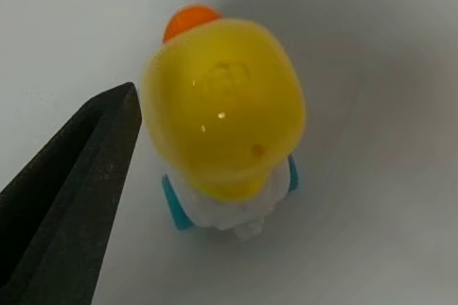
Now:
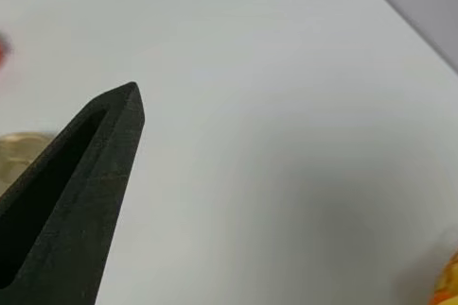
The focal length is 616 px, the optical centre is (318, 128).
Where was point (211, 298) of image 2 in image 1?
hidden
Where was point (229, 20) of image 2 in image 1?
out of view
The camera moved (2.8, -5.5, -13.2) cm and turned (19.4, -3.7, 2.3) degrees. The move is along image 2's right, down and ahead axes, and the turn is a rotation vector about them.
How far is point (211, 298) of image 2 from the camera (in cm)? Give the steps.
In image 1: hidden, so can't triangulate
Depth by eye ≈ 43.0 cm
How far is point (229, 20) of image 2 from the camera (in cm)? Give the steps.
In image 1: out of view, so can't triangulate
Depth by eye ≈ 55.5 cm
